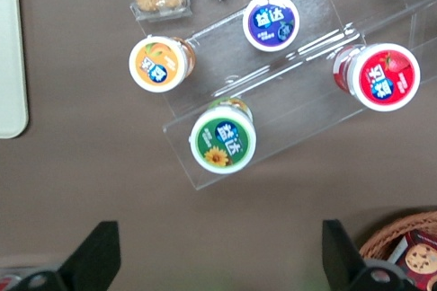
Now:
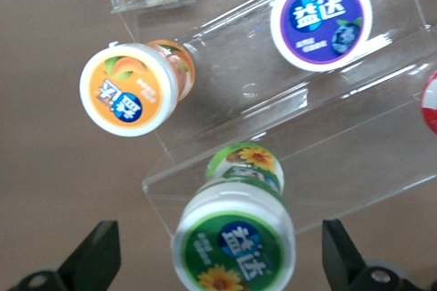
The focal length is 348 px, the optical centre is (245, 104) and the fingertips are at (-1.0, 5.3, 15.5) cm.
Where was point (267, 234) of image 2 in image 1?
[241, 128]
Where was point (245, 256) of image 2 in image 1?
[229, 141]
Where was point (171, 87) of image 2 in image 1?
[184, 62]
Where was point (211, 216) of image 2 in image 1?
[211, 119]
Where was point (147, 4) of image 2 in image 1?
[160, 14]
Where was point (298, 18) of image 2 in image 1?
[258, 20]
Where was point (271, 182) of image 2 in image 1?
[243, 112]
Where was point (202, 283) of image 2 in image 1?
[207, 158]
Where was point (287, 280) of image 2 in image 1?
[251, 155]
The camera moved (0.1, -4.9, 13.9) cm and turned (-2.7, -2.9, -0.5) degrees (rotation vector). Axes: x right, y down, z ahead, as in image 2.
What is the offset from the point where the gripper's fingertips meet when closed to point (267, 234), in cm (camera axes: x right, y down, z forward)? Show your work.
Same point in image 1: (241, 128)
Lens distortion: small
With the camera's turn undone = (241, 128) rotated by (2.7, 2.9, 0.5) degrees = (258, 112)
Parallax in y = 112 - 234 = -122 px
Pixels from centre = 112 - 104 = 8 px
Depth = (focal length * move down - pixels from centre * move ahead) / parallax = (348 * (-4.9) - 8 * 13.9) / (-122) = (-1705.2 - 111.2) / (-122) = -1816.4 / (-122) = 14.9 cm
Right of the camera = (x - centre x) * depth / focal length = (267 - 245) * 14.9 / 348 = 0.9 cm
Down from the camera = (y - centre y) * depth / focal length = (234 - 104) * 14.9 / 348 = 5.6 cm
Offset = (right, down, depth) - fingertips = (0.9, 5.6, 14.9) - (-1.0, 5.3, 15.5) = (1.9, 0.3, -0.6) cm
If I closed now, would that point be between the fingertips? yes
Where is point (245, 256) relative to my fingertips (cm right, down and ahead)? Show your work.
Same point in image 1: (229, 141)
Lens distortion: small
With the camera's turn undone = (229, 141) rotated by (2.7, 2.9, 0.5) degrees = (246, 124)
Parallax in y = 124 - 256 = -132 px
Pixels from centre = 124 - 104 = 20 px
Depth = (focal length * move down - pixels from centre * move ahead) / parallax = (348 * (-4.9) - 20 * 13.9) / (-132) = (-1705.2 - 278) / (-132) = -1983.2 / (-132) = 15.0 cm
Right of the camera = (x - centre x) * depth / focal length = (245 - 245) * 15.0 / 348 = 0.0 cm
Down from the camera = (y - centre y) * depth / focal length = (256 - 104) * 15.0 / 348 = 6.6 cm
Offset = (right, down, depth) - fingertips = (0.0, 6.6, 15.0) - (-1.0, 5.3, 15.5) = (1.0, 1.3, -0.5) cm
If I closed now, would that point be between the fingertips? maybe
